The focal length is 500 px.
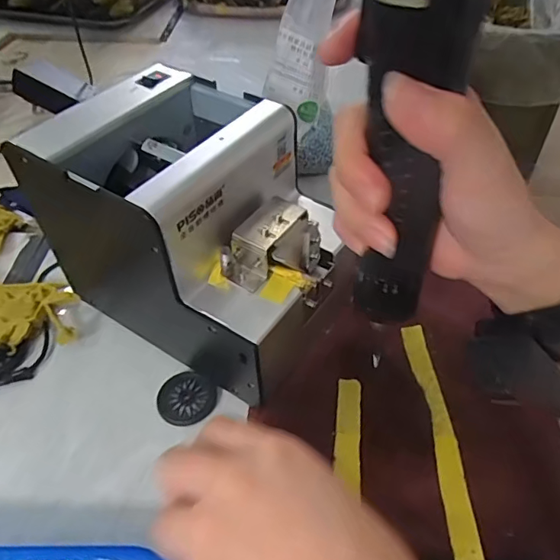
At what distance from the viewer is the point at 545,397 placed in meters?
0.250

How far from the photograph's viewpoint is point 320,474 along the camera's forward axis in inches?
7.26

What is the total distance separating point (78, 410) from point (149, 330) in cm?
6.9

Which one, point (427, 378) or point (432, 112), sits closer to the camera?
point (432, 112)

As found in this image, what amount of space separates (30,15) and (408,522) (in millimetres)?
833

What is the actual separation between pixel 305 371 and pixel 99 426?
0.137 m

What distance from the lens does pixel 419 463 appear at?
0.301 m

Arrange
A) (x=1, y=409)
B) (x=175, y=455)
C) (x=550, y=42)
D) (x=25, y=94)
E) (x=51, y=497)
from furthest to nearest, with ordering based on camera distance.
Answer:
(x=550, y=42) > (x=25, y=94) > (x=1, y=409) > (x=51, y=497) > (x=175, y=455)

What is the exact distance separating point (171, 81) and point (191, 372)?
200mm

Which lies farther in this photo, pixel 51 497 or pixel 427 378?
pixel 427 378

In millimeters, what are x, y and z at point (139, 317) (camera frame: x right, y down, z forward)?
(-103, 28, 371)

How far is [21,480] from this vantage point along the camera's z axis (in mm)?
307

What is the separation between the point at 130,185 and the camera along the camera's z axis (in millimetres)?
347

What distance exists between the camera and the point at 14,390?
0.345m

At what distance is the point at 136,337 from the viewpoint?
14.40 inches

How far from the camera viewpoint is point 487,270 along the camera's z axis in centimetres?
22.3

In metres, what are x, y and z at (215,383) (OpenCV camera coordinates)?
(-0.043, 0.070, 0.340)

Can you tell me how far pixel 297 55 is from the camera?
414mm

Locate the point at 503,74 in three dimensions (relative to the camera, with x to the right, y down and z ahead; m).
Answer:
(0.496, -0.455, 1.063)

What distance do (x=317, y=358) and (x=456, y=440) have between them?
0.102 meters

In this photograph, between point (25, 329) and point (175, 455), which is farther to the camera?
point (25, 329)

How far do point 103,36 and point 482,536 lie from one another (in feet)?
2.631

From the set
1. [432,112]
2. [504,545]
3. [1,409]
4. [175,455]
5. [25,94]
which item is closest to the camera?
[432,112]
